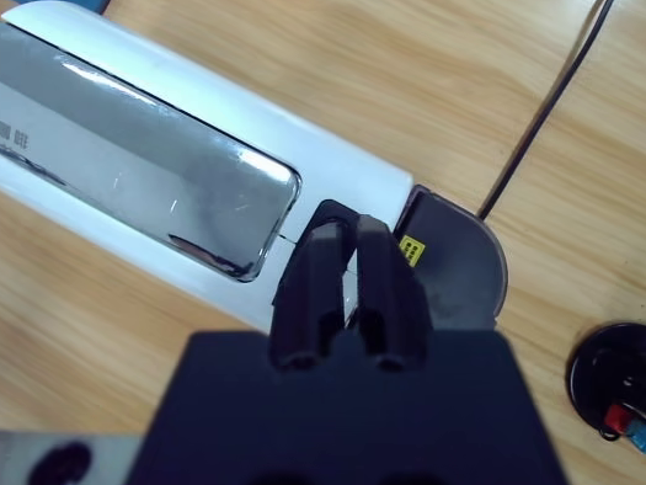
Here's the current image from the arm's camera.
### Which is farther away in this picture, the chrome lever at (x=115, y=166) or the spot at pixel (x=610, y=262)?
A: the chrome lever at (x=115, y=166)
B: the spot at pixel (x=610, y=262)
B

### Tell me the distance between the camera and the spot at pixel (x=181, y=112).
A: 8 cm
B: 15 cm
B

### So how far is the chrome lever at (x=115, y=166) from the spot at pixel (x=610, y=262)?
A: 41 cm
B: 21 cm
C: 11 cm
A

### Given 79 cm, is the spot at pixel (x=453, y=68) nearer the camera than that?
A: No
B: Yes
B

### Depth to the spot at pixel (x=156, y=325), please.
A: 24 cm
B: 38 cm
B

### Tell me the distance between the camera and the spot at pixel (x=362, y=120).
A: 36 cm
B: 3 cm
C: 7 cm
D: 16 cm
A

